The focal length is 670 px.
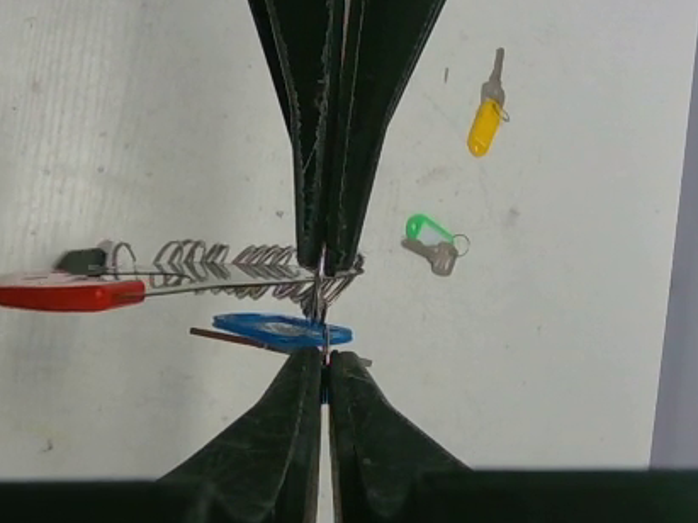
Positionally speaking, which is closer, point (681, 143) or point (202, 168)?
point (202, 168)

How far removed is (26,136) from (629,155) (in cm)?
54.8

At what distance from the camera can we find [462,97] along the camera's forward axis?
526 mm

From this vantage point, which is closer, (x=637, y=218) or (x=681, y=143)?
(x=637, y=218)

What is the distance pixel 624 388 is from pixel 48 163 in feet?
1.83

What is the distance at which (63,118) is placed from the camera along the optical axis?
351 millimetres

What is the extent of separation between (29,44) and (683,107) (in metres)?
0.65

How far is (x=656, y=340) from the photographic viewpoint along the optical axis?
2.280 feet

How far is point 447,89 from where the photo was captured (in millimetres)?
516

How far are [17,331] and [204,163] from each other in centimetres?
14.0

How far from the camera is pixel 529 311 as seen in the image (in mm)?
573

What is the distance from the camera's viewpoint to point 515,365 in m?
0.56

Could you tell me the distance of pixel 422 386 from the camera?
50.0cm

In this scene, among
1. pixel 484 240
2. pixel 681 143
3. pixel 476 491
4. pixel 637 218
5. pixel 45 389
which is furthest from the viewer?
pixel 681 143

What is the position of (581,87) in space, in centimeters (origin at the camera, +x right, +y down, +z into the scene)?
(21.2, -15.8, 61.6)

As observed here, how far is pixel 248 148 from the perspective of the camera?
41.5 centimetres

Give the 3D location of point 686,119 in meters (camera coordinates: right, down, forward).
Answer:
(0.366, -0.153, 0.731)

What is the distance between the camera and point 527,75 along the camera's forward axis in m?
0.57

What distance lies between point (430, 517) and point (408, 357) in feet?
1.51

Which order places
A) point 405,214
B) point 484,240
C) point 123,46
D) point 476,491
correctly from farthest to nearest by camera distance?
1. point 484,240
2. point 405,214
3. point 123,46
4. point 476,491

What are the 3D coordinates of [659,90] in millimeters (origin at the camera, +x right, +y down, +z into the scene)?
(321, -176, 696)

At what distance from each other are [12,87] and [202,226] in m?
0.12

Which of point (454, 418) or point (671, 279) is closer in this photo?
point (454, 418)
